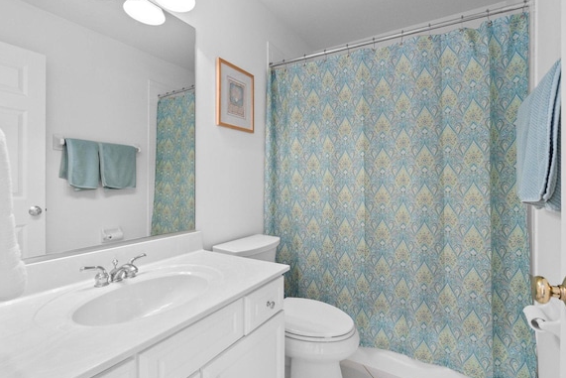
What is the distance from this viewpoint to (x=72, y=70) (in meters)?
1.07

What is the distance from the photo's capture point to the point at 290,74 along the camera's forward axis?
207 centimetres

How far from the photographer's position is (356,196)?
184cm

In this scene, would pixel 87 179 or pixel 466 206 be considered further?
pixel 466 206

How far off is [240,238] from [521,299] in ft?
5.10

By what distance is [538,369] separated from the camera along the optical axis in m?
1.40

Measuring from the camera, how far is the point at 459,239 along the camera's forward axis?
154 cm

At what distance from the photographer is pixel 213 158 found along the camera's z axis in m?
1.69

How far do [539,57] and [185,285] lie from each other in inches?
72.2

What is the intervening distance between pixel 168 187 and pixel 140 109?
1.23 feet

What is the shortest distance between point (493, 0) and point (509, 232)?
5.63 feet

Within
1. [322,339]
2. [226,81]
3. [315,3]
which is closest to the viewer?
[322,339]

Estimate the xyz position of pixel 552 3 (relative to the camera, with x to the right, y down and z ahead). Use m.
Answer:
(1.07, -0.73, 1.15)

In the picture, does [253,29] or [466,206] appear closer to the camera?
[466,206]

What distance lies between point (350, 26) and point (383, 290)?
2.06 m

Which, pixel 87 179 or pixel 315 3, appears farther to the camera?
pixel 315 3

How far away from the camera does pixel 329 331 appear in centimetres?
141

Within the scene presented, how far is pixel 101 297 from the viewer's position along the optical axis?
3.16 ft

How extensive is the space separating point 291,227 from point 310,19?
164 cm

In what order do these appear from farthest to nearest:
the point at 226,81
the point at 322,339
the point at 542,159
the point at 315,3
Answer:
1. the point at 315,3
2. the point at 226,81
3. the point at 322,339
4. the point at 542,159

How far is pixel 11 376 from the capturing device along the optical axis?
54 centimetres

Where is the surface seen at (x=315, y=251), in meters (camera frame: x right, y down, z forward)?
(0.22, 0.43, 1.98)

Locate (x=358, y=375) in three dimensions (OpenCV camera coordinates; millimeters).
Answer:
(464, 1149, 1784)
